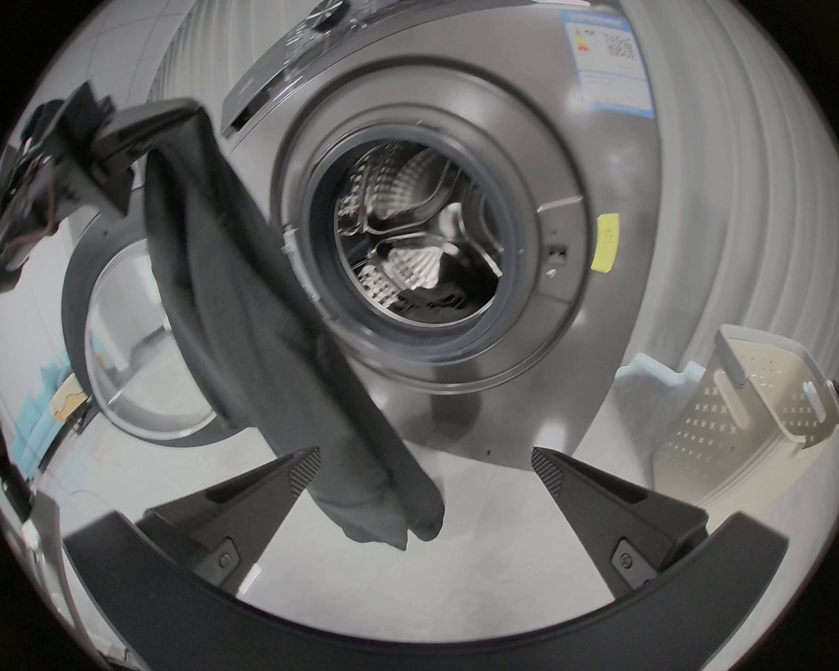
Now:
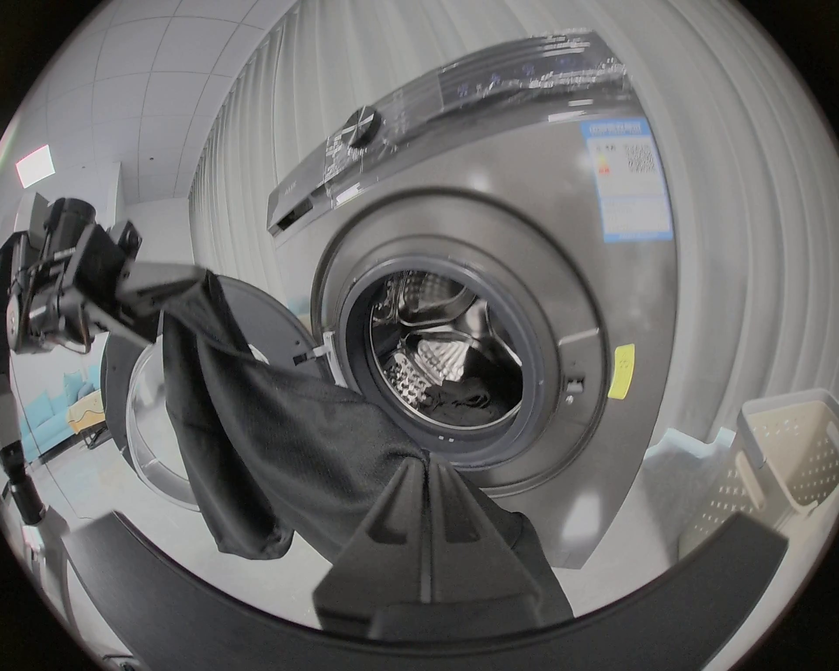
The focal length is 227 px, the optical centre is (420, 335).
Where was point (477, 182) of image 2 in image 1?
[451, 50]
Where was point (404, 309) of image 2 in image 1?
[373, 216]
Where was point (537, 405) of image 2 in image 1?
[517, 278]
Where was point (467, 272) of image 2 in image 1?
[438, 136]
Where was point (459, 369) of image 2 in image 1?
[432, 279]
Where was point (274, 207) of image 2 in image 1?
[228, 110]
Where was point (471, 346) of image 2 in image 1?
[445, 252]
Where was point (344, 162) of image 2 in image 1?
[308, 45]
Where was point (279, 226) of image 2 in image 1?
[234, 126]
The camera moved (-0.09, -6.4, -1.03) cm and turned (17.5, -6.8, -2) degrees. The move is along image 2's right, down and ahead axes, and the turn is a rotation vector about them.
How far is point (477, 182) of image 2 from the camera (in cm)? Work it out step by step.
Match in image 1: (451, 50)
Lens distortion: too large to triangulate
Estimated depth ~ 19.2 cm
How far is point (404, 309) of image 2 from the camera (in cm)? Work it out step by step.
Match in image 1: (373, 216)
Lens distortion: too large to triangulate
Estimated depth ~ 65.6 cm
